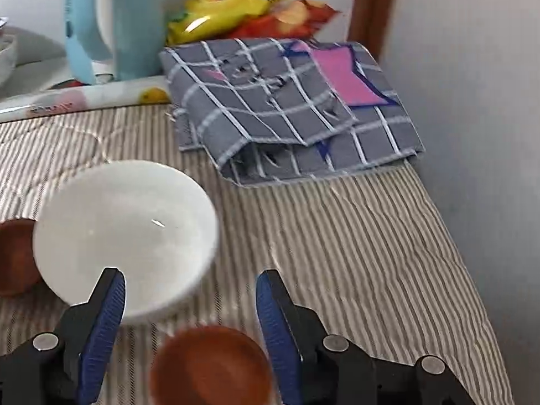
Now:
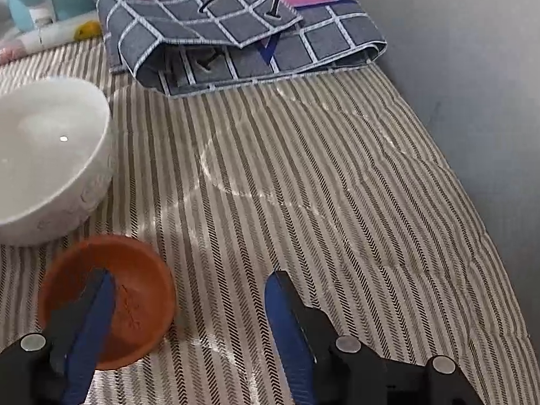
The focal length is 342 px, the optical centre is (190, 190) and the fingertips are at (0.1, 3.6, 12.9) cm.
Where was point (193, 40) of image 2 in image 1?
[271, 138]
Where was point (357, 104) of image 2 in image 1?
[395, 205]
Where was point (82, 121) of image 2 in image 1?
[178, 210]
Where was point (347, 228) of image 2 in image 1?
[386, 317]
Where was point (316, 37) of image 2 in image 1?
[366, 138]
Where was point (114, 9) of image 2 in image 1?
[193, 90]
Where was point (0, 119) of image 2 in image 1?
[93, 194]
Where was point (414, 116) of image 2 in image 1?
[439, 217]
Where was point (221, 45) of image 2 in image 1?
[290, 143]
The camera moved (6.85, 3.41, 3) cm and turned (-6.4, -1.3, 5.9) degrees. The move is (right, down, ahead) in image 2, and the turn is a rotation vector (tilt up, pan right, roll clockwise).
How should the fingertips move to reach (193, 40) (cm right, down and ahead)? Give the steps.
Same point in image 1: (271, 138)
Lens distortion: small
With the camera's turn undone = (271, 138) rotated by (6.4, 1.3, -5.9) degrees = (273, 89)
Parallax in x = 273 - 193 = 80 px
Pixels from centre = 273 - 190 = 83 px
Depth = (focal length * move right - pixels from centre * move ahead) / parallax = (342 * 6.85 - 83 * 3) / 80 = (2342.7 - 249) / 80 = 2093.7 / 80 = 26.2 cm
Right of the camera ≈ 0.3 cm
Down from the camera ≈ -12.4 cm
From the fingertips = (right, down, depth) - fingertips = (0.3, -12.4, 26.2) - (0.1, 3.6, 12.9) = (0.2, -16.0, 13.3) cm
Between the fingers? no
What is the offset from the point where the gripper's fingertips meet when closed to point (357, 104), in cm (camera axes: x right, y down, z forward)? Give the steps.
Same point in image 1: (395, 205)
Lens distortion: too large to triangulate
Depth by eye ≈ 26.3 cm
Right of the camera ≈ 14.4 cm
Down from the camera ≈ -7.4 cm
From the fingertips = (right, down, depth) - fingertips = (14.4, -7.4, 26.3) - (0.1, 3.6, 12.9) = (14.3, -11.0, 13.4) cm
Between the fingers? no
